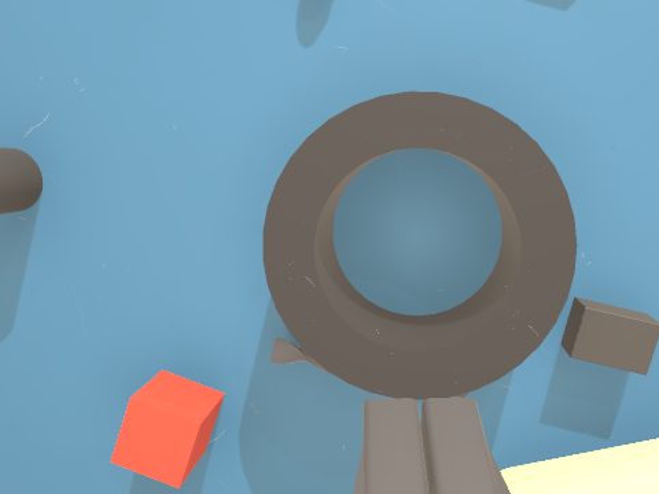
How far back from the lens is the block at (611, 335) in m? about 0.236 meters
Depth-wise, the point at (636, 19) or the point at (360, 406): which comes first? the point at (636, 19)
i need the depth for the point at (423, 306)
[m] about 0.264 meters
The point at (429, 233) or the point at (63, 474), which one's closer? the point at (429, 233)
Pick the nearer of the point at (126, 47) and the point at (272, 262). the point at (272, 262)
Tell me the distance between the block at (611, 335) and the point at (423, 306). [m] about 0.081 meters
